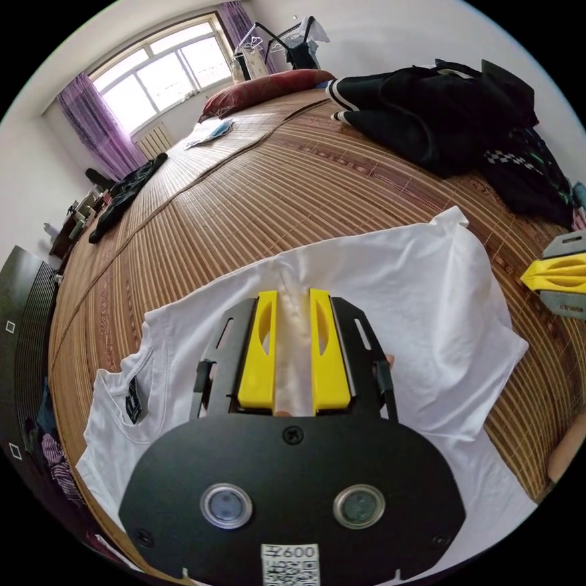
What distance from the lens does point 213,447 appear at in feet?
0.135

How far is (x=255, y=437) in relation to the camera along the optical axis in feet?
0.149

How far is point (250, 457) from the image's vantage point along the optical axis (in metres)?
0.040

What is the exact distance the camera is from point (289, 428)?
4.8 centimetres

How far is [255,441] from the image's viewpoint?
0.044 m

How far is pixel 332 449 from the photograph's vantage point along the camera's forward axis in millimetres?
42

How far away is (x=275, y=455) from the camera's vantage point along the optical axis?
41 mm

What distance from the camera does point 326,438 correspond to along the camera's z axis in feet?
0.147

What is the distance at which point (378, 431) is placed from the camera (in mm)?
45

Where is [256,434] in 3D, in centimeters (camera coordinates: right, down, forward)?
(-1.1, 4.2, 4.6)
